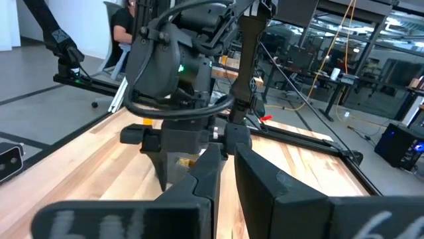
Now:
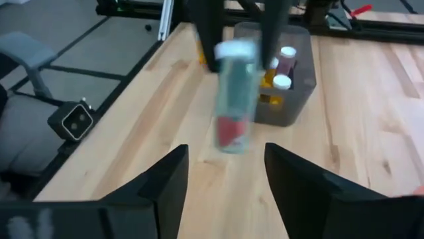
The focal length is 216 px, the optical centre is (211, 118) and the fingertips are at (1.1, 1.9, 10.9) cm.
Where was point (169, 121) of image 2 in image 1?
[104, 177]
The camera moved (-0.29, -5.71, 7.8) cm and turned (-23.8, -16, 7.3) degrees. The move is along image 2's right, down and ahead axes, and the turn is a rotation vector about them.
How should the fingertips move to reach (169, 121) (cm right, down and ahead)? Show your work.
In image 1: (104, 177)
Lens distortion: small
Corrected for the turn = (104, 177) rotated by (23.8, 16, -7.3) degrees = (176, 92)
Disparity in y = 92 - 121 = -29 px
Pixels from centre = 92 - 118 = -26 px
Depth = (focal length × move down - pixels from centre × move ahead) / disparity = (216 × (-5.71) - (-26) × 7.8) / (-29) = (-1233.36 - (-202.8)) / (-29) = -1030.56 / (-29) = 35.5 cm
Right of the camera = (x - centre x) × depth / focal length = (169 - 211) × 35.5 / 216 = -6.9 cm
Down from the camera = (y - centre y) × depth / focal length = (121 - 118) × 35.5 / 216 = 0.5 cm
From the fingertips = (right, down, depth) - fingertips = (-6.9, 0.5, 35.5) - (1.1, 1.9, 10.9) = (-8.0, -1.4, 24.6) cm
If I closed now, would that point be between the fingertips? no
